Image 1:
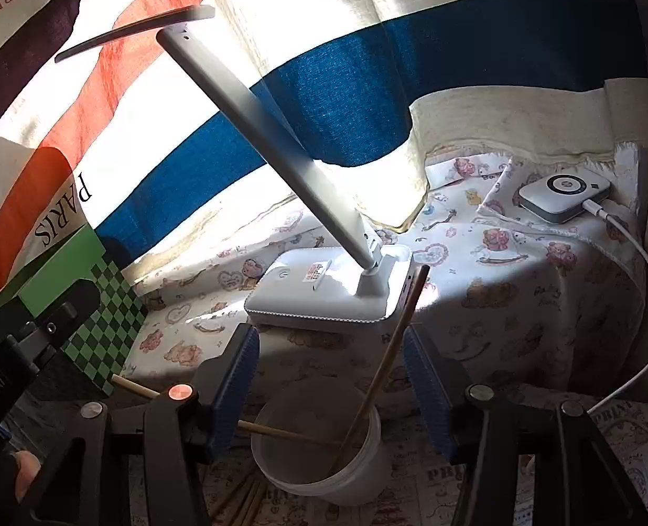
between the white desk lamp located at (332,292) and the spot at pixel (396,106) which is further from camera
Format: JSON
{"result": "white desk lamp located at (332,292)"}
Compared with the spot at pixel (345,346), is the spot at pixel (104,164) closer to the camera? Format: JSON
{"result": false}
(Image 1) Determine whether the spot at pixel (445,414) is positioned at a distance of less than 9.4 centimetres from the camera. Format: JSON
{"result": true}
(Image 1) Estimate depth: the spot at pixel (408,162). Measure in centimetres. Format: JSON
{"result_cm": 16.8}
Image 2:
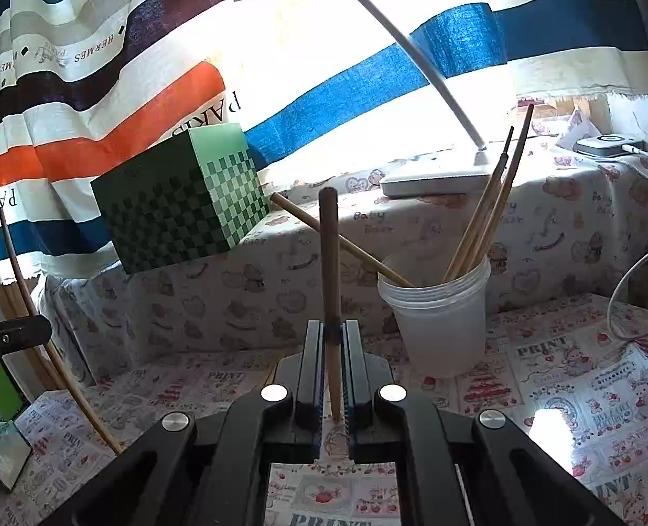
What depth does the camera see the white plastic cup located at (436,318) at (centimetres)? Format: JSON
{"result_cm": 23.3}
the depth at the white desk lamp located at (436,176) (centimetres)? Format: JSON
{"result_cm": 28.7}
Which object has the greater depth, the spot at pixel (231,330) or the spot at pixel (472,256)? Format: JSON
{"result": "spot at pixel (231,330)"}
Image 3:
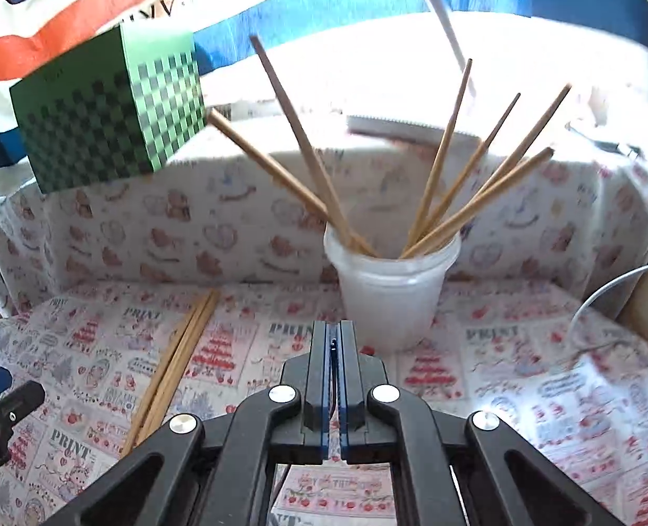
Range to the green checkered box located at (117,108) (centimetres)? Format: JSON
{"result_cm": 19.6}
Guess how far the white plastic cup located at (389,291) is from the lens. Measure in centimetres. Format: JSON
{"result_cm": 20.3}
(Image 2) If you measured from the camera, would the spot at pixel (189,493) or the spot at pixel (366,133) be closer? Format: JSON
{"result": "spot at pixel (189,493)"}
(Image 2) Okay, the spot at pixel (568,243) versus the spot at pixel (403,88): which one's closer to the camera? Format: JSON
{"result": "spot at pixel (568,243)"}
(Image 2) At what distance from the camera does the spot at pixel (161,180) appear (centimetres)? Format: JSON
{"result_cm": 30.0}
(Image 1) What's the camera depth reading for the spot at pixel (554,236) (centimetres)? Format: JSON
{"result_cm": 21.5}
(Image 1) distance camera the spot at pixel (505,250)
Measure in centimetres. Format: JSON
{"result_cm": 22.7}
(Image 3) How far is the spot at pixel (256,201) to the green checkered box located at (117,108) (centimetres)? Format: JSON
{"result_cm": 14.8}
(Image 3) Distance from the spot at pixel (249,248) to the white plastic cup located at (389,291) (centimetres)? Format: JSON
{"result_cm": 15.8}
